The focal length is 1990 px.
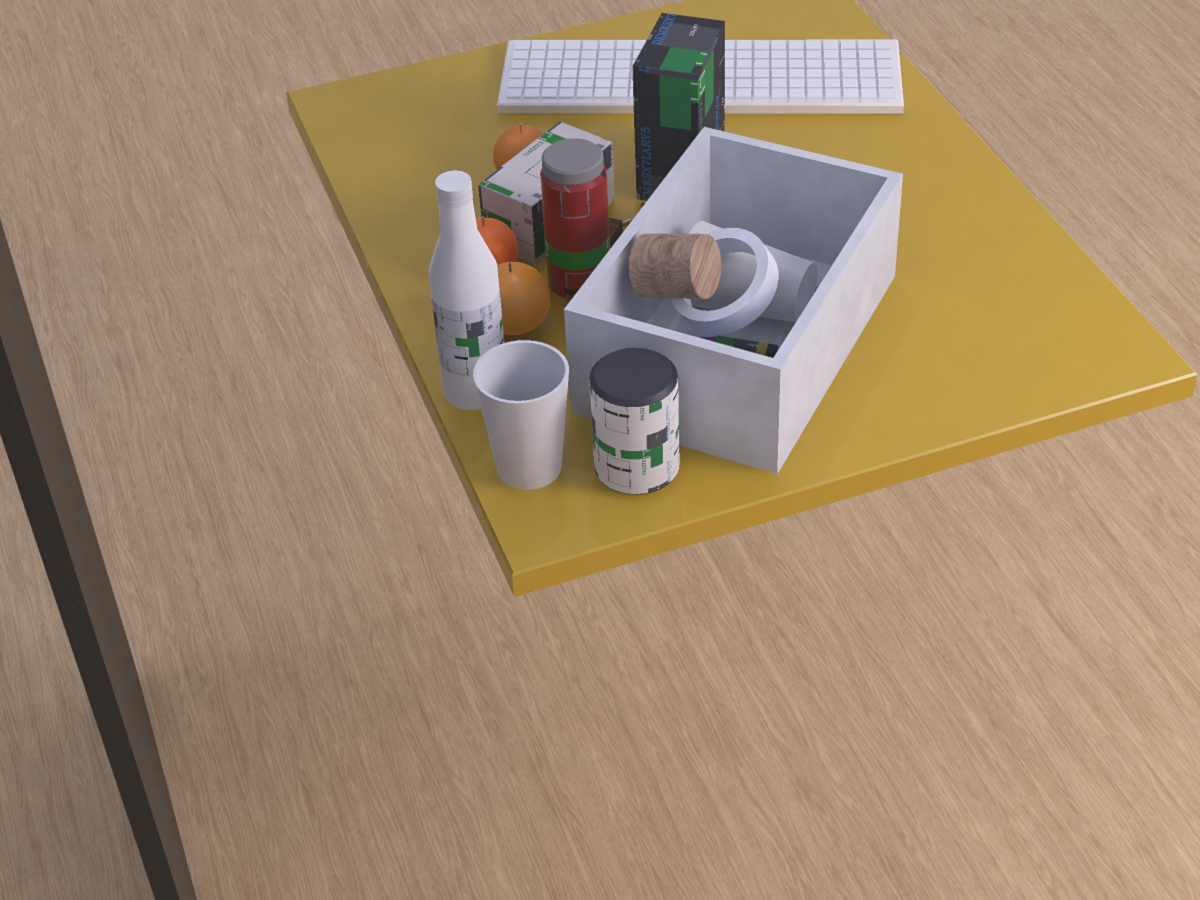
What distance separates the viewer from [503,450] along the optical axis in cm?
169.5

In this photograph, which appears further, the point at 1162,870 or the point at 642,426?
the point at 1162,870

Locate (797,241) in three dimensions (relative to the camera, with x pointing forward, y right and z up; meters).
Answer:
(1.933, 0.192, 0.202)

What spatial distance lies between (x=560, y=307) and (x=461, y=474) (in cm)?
23.0

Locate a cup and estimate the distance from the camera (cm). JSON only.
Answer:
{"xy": [527, 423], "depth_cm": 166.1}

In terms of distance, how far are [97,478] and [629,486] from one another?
1.508 m

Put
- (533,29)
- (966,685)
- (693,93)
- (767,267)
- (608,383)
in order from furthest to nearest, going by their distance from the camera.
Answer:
(533,29)
(966,685)
(693,93)
(767,267)
(608,383)

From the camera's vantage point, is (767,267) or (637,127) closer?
(767,267)

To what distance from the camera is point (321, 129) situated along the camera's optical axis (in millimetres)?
2144

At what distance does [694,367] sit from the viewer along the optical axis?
5.541 feet

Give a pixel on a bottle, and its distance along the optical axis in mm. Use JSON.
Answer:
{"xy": [462, 291], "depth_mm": 1710}

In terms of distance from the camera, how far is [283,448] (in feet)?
9.930

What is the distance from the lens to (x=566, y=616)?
275.4 cm

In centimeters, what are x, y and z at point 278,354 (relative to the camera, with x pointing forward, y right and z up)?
(318.9, -51.4, 15.3)

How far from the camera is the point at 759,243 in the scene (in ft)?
5.841

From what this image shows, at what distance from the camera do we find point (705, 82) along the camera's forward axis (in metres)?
1.940

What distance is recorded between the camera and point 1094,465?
293.1cm

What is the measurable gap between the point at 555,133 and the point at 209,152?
1.764 m

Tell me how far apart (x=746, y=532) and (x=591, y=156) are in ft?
3.693
